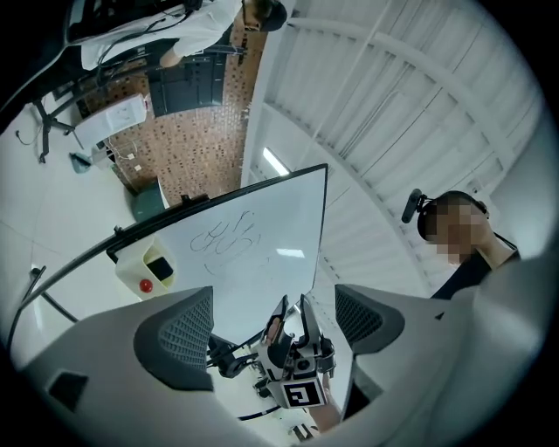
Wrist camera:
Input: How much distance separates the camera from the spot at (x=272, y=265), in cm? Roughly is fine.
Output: 64 cm
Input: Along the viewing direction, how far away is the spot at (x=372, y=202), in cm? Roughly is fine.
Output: 140 cm
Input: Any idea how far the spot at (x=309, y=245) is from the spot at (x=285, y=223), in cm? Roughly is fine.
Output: 33 cm
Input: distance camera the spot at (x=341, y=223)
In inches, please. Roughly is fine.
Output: 83 in
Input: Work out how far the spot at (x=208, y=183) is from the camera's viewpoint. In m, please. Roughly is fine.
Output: 2.86 m
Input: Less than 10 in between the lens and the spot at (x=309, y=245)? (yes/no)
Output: no
